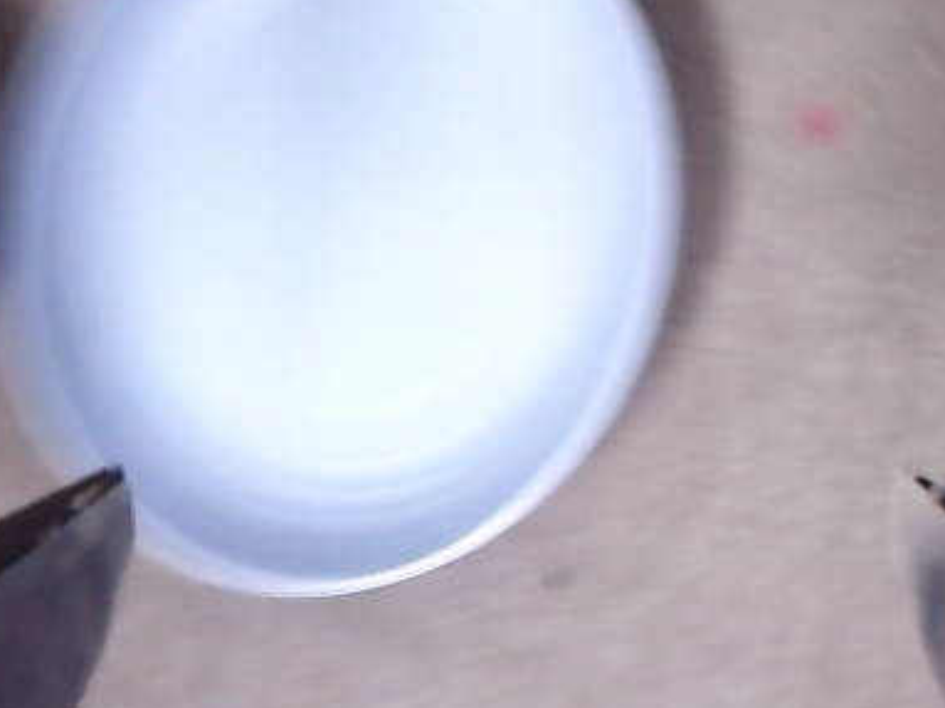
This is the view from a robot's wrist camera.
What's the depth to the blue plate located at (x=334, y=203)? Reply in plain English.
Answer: About 12.7 in from the camera.
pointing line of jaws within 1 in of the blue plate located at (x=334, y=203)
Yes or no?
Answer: No
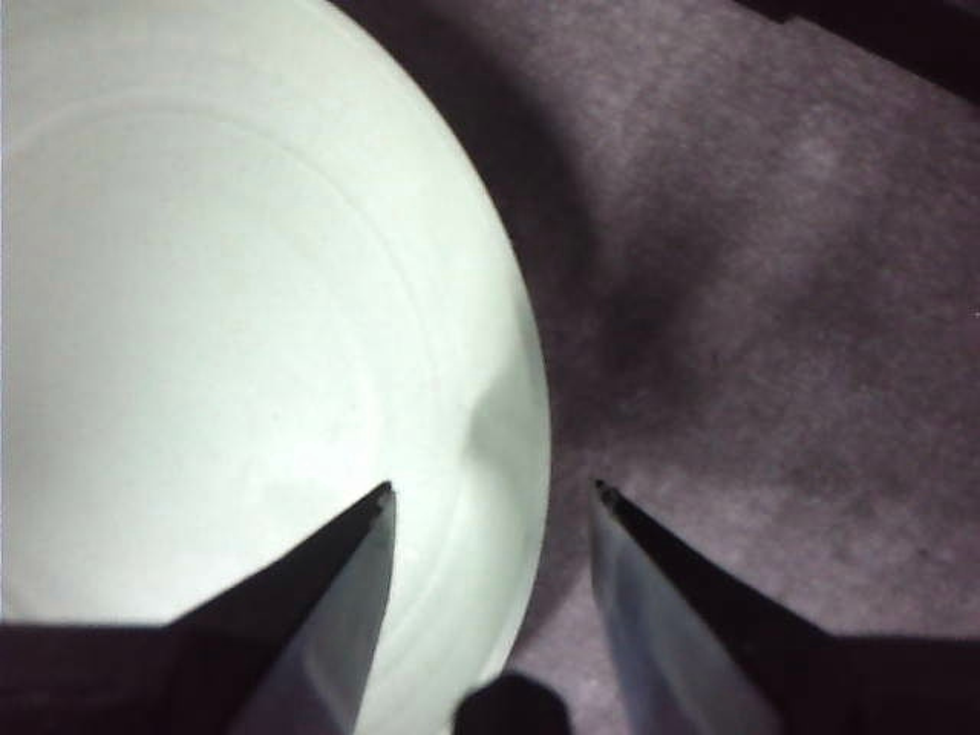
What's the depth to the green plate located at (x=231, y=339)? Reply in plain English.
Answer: About 6.6 in from the camera.
